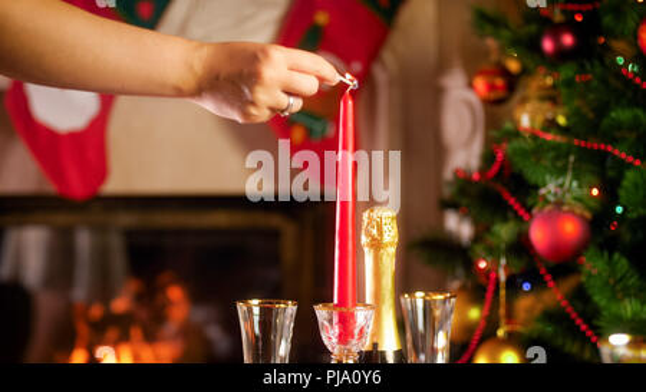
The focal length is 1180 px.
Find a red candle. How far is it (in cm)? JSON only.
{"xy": [346, 210], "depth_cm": 110.7}
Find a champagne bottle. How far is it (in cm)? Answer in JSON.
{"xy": [381, 285], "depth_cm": 117.5}
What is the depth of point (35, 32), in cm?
119.8
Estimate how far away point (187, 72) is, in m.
1.23
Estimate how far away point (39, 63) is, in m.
1.21
